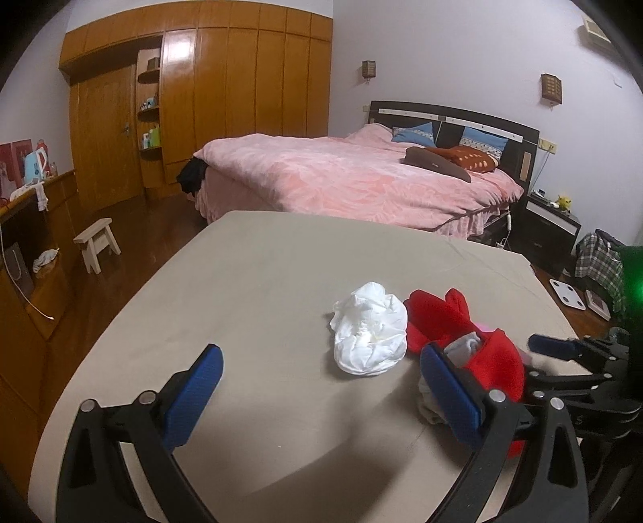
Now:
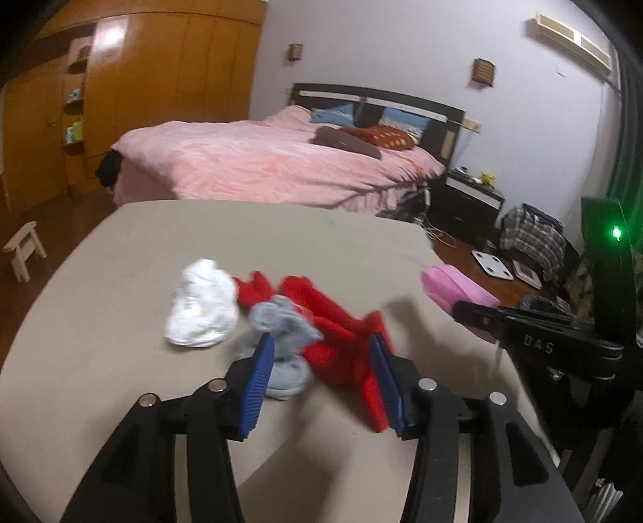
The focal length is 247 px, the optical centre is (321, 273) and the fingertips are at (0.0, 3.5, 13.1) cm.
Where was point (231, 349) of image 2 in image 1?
[410, 379]
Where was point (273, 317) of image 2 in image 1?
[477, 350]
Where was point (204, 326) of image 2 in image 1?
[386, 356]
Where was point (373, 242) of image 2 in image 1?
[496, 274]
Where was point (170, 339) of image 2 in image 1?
[345, 368]
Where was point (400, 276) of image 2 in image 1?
[524, 309]
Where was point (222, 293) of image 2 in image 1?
[399, 320]
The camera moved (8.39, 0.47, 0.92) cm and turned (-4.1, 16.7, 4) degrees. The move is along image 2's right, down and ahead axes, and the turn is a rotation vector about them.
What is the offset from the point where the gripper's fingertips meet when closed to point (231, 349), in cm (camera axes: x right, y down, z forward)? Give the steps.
Same point in image 1: (410, 379)
Lens distortion: too large to triangulate
Estimated depth ≈ 17.7 cm
Right of the camera ≈ -7.0 cm
Down from the camera ≈ 5.8 cm
Offset = (right, down, depth) - fingertips = (-7.0, 5.8, 17.7) - (0.0, 3.5, 13.1) = (-7.0, 2.3, 4.6) cm
Would the fingertips close on that exact spot? no
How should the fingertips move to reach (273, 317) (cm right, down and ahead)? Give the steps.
Same point in image 1: (477, 350)
Lens distortion: too large to triangulate
Estimated depth ≈ 13.8 cm
Right of the camera = (x - centre x) × depth / focal length = (273 - 321) × 13.8 / 247 = -2.7 cm
Down from the camera = (y - centre y) × depth / focal length = (317 - 273) × 13.8 / 247 = 2.5 cm
Offset = (right, down, depth) - fingertips = (-2.7, 2.5, 13.8) - (0.0, 3.5, 13.1) = (-2.7, -1.0, 0.7) cm
Would the fingertips close on that exact spot? maybe
